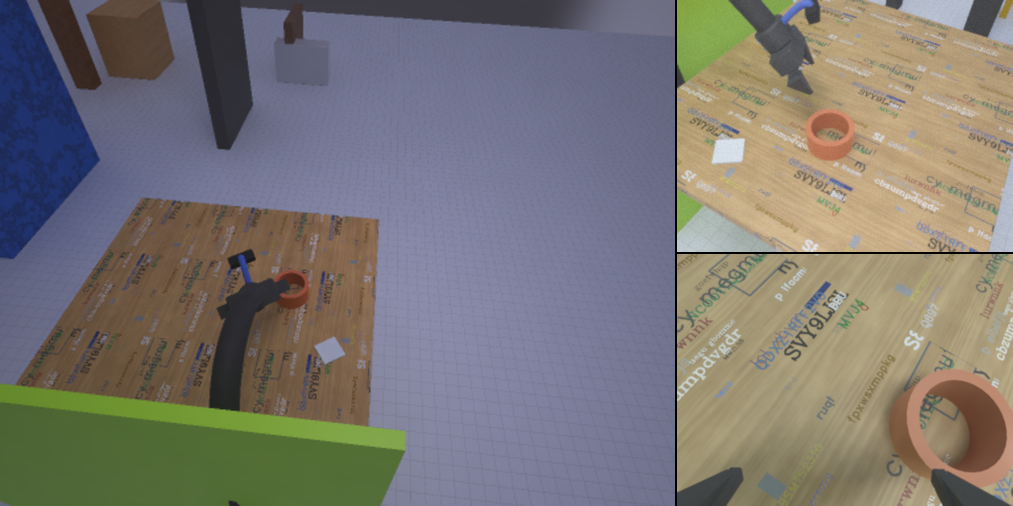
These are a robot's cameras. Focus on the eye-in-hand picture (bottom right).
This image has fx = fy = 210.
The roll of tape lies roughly 164 millimeters from the fingertips.
